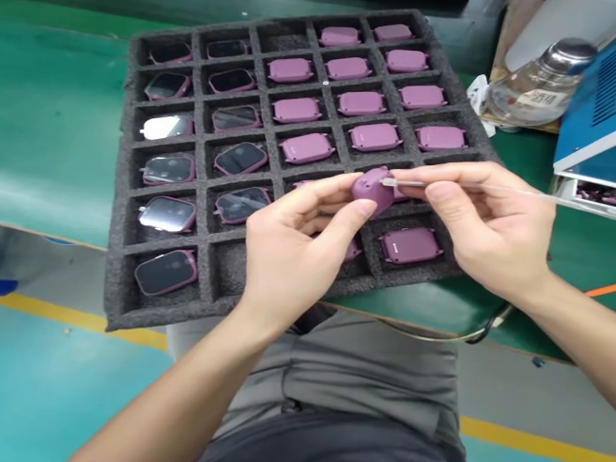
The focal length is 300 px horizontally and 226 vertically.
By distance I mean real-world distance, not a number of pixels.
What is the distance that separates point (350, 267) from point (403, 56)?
0.32m

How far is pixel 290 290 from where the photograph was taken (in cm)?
19.6

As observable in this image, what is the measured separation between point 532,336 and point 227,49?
508mm

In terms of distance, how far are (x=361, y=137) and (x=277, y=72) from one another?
15.1cm

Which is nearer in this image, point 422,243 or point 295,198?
point 295,198

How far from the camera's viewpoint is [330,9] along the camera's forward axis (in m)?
0.42

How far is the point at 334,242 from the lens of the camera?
0.664 feet

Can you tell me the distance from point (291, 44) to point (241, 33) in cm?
6.1

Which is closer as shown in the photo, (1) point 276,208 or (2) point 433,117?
(1) point 276,208

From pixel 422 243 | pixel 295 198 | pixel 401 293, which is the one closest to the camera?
pixel 295 198

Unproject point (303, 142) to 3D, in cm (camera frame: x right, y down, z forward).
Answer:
(-0.4, -11.7, 29.4)

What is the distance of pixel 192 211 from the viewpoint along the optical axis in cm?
29.3

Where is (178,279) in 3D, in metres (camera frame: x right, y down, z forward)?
(-0.105, 0.051, 0.276)

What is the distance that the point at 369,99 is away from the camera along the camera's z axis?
0.981 ft

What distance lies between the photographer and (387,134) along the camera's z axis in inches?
11.30

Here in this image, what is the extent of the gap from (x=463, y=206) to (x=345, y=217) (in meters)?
0.08

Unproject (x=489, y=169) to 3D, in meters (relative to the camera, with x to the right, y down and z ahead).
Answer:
(0.110, -0.048, 0.168)

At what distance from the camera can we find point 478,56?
0.34 metres

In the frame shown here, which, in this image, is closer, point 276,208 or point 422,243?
point 276,208

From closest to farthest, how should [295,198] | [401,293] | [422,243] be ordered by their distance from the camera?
1. [295,198]
2. [422,243]
3. [401,293]

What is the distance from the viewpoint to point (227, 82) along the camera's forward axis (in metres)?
0.32

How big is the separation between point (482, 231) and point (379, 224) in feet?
0.35

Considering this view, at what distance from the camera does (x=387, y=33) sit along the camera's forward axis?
1.049 ft
